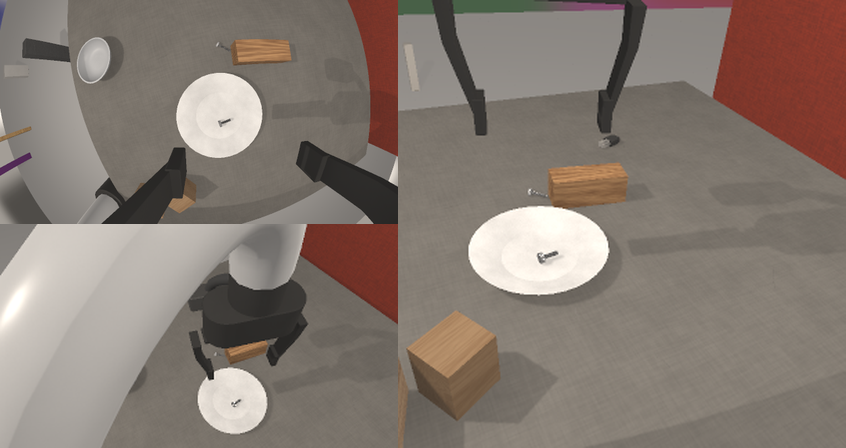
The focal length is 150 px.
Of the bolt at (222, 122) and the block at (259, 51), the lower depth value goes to the block.
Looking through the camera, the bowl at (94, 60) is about 250 mm away.
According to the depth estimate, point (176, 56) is 253 mm from the camera.
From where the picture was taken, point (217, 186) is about 298 mm away.
